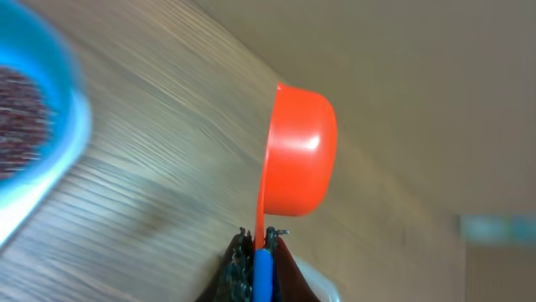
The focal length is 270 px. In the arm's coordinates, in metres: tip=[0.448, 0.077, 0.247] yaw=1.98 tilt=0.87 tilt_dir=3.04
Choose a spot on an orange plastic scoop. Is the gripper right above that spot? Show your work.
Orange plastic scoop: pixel (302, 135)
Spot straight below the gripper: (151, 238)
Offset right in the image: about 0.017 m
Offset up in the image: about 0.045 m
Image right, in the arm's axes = (cos(yaw), sin(yaw)) = (cos(1.98), sin(1.98)) = (-0.398, 0.917)
Image up, in the arm's axes = (-sin(yaw), cos(yaw)) = (-0.917, -0.398)
Move = offset right * image right + offset up * image up = 0.017 * (-0.398, 0.917) + 0.045 * (-0.917, -0.398) = (-0.048, -0.002) m
Goal = tip + move = (0.448, 0.077) + (-0.048, -0.002) = (0.400, 0.075) m
Length of the move = sqrt((-0.048)^2 + (-0.002)^2) = 0.048 m
Lined up (within 0.02 m)? 0.048 >= 0.02, so no
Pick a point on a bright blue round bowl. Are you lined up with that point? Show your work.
Bright blue round bowl: pixel (34, 51)
Spot straight below the gripper: (151, 238)
Offset right in the image: about -0.125 m
Offset up in the image: about 0.154 m
Image right, in the arm's axes = (cos(yaw), sin(yaw)) = (cos(1.98), sin(1.98)) = (-0.398, 0.917)
Image up, in the arm's axes = (-sin(yaw), cos(yaw)) = (-0.917, -0.398)
Move = offset right * image right + offset up * image up = -0.125 * (-0.398, 0.917) + 0.154 * (-0.917, -0.398) = (-0.091, -0.176) m
Goal = tip + move = (0.448, 0.077) + (-0.091, -0.176) = (0.357, -0.099) m
Length of the move = sqrt((-0.091)^2 + (-0.176)^2) = 0.198 m
Lined up (within 0.02 m)? 0.198 >= 0.02, so no
